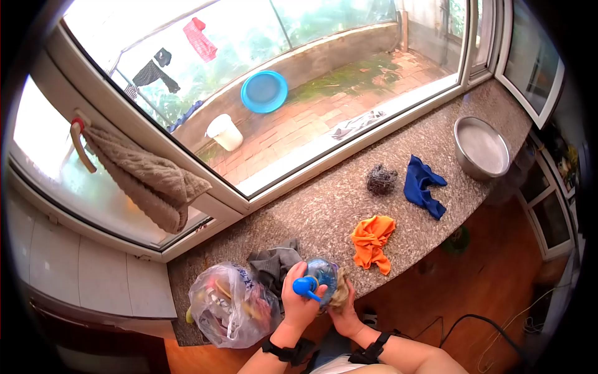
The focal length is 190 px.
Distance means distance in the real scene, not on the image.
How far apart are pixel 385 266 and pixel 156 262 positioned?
0.919 m

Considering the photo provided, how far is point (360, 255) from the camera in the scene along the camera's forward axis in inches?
20.00

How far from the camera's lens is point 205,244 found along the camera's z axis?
71.1 cm

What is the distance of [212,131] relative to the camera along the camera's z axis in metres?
1.770

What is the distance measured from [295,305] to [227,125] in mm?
1879

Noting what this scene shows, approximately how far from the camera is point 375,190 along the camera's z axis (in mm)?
568

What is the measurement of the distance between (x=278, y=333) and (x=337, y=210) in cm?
41.8

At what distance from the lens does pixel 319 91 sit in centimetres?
207.1

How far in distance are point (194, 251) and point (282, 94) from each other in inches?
76.16

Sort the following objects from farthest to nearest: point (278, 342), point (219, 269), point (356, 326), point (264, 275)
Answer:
point (264, 275)
point (219, 269)
point (356, 326)
point (278, 342)

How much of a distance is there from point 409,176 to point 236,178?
64.66 inches

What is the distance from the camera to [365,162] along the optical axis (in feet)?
2.158

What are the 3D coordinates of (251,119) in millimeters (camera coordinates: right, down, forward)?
(-571, -857, 2163)

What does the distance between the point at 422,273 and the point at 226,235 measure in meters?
1.080

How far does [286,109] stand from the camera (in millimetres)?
2072

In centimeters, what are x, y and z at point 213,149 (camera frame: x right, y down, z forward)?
(-108.5, -51.0, 223.4)

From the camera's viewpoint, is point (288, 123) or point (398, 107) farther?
point (288, 123)

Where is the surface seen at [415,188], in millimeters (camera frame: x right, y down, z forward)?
(368, -3, 520)

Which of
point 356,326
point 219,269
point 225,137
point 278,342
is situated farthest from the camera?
point 225,137

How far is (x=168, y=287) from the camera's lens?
2.076 feet

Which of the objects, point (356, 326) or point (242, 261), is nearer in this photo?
point (356, 326)

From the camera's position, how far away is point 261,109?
2.088 m

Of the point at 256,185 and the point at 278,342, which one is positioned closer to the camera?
the point at 278,342
